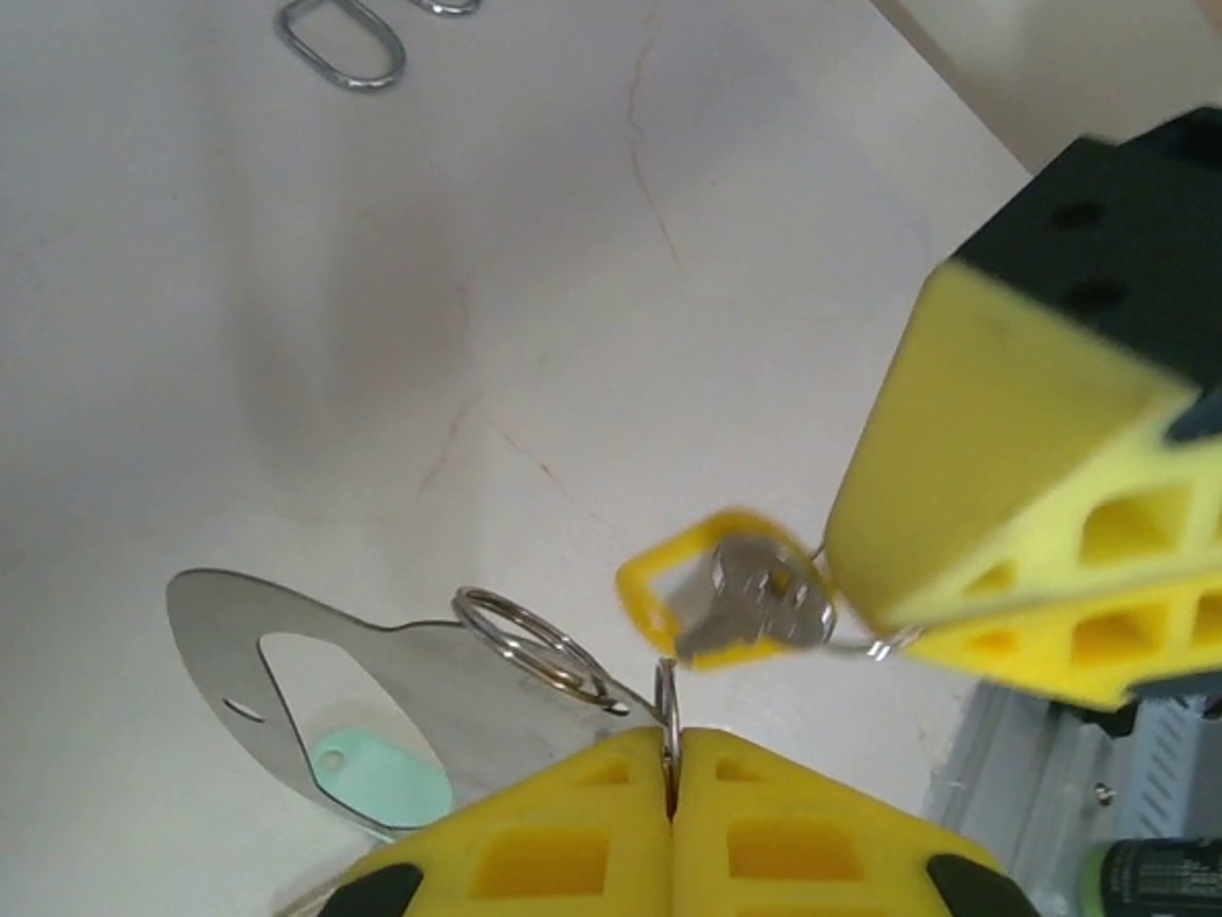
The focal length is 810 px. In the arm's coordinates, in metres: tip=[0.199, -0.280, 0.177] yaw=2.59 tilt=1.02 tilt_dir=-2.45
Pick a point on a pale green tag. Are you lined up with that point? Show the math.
Pale green tag: at (382, 773)
Going straight down, the gripper lands at: (398, 850)
Error right in the image ≈ -0.008 m
Error up in the image ≈ 0.020 m
Image right, in the arm's axes = (cos(yaw), sin(yaw)) = (cos(2.59), sin(2.59)) = (-0.852, 0.524)
Image up, in the arm's axes = (-sin(yaw), cos(yaw)) = (-0.524, -0.852)
Move = error right × image right + error up × image up = -0.008 × (-0.852, 0.524) + 0.020 × (-0.524, -0.852) = (-0.004, -0.021) m
New position = tip + move = (0.199, -0.280) + (-0.004, -0.021) = (0.195, -0.301) m
Length of the move = √((-0.004)² + (-0.021)²) = 0.021 m
Lined up (within 0.02 m)? 0.021 ≥ 0.02, so no
